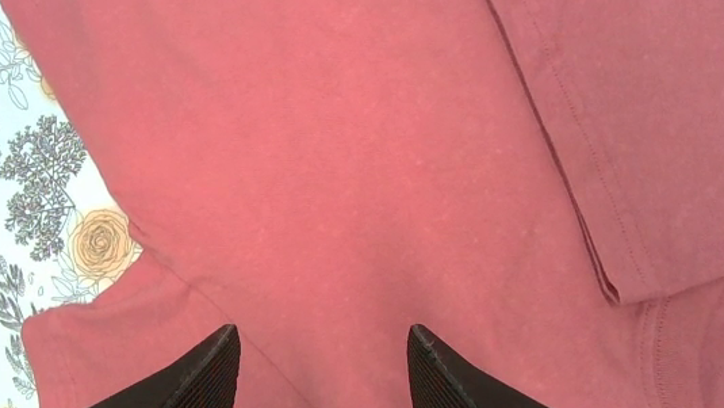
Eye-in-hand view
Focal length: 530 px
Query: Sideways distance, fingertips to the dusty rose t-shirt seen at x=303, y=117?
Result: left 1.1 centimeters
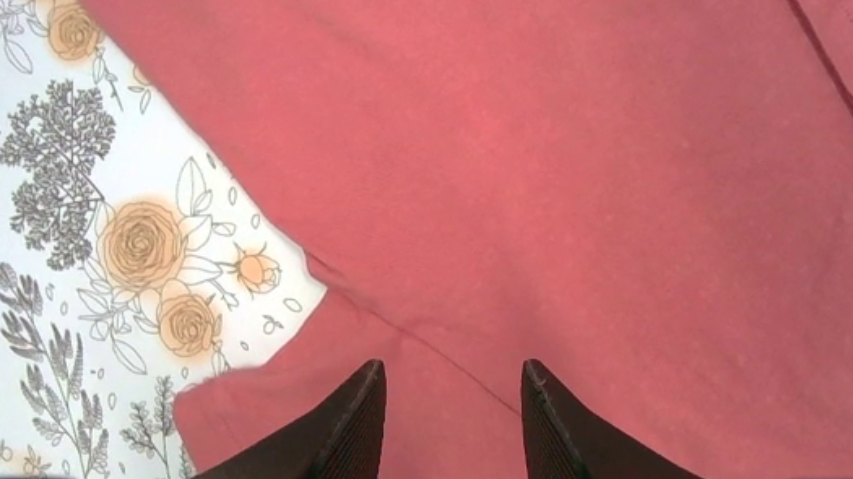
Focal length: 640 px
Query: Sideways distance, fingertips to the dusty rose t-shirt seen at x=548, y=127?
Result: right 3.7 centimeters
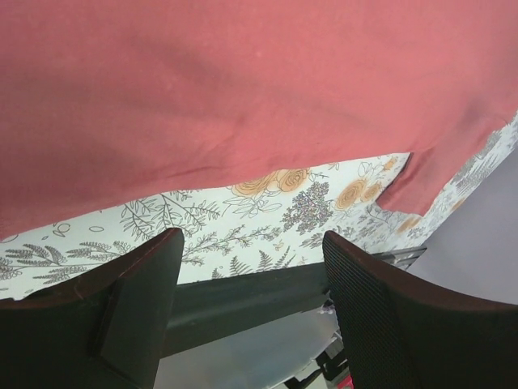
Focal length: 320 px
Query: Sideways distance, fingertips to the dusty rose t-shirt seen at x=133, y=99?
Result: left 5.0 centimeters
